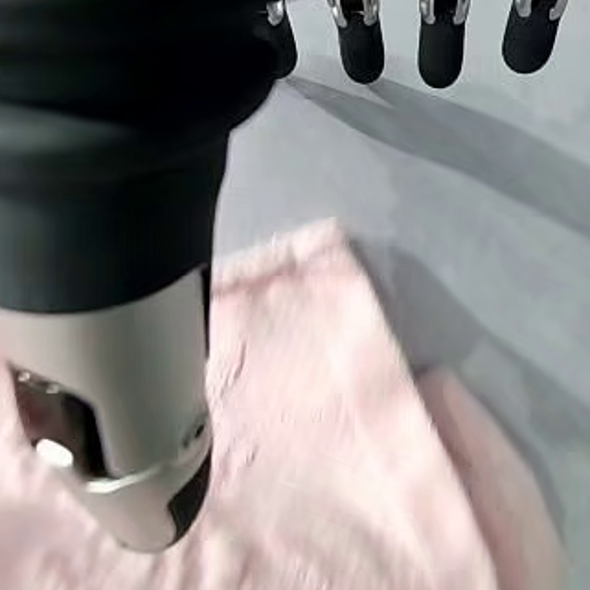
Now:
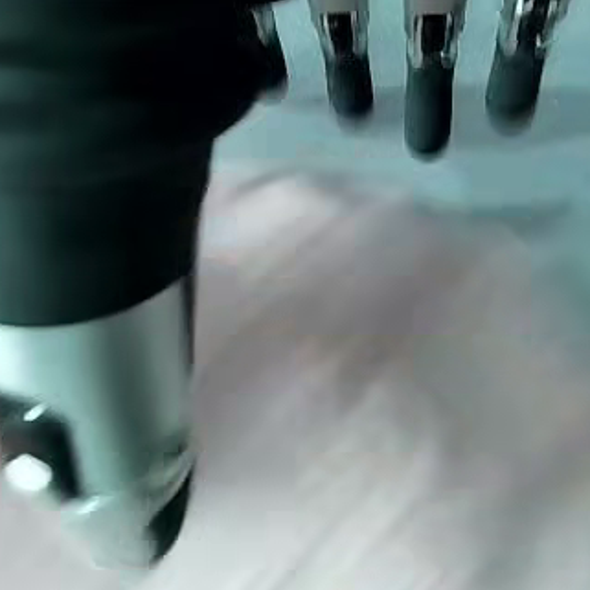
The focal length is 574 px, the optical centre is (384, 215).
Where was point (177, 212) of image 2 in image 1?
on the gripper
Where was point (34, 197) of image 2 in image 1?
on the gripper
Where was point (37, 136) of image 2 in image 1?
on the gripper
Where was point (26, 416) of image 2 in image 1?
on the gripper
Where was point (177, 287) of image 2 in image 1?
on the gripper
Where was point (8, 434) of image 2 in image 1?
on the gripper
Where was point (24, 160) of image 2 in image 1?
on the gripper
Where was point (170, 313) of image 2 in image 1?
on the gripper
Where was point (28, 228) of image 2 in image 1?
on the gripper
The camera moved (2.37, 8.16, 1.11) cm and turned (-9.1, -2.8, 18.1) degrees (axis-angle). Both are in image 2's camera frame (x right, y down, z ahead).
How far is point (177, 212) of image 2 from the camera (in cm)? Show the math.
Same point in image 1: it moves with the camera, so can't triangulate
Depth ≈ 7.0 cm
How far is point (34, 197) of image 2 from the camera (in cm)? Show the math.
Same point in image 1: it moves with the camera, so can't triangulate
Depth ≈ 5.9 cm
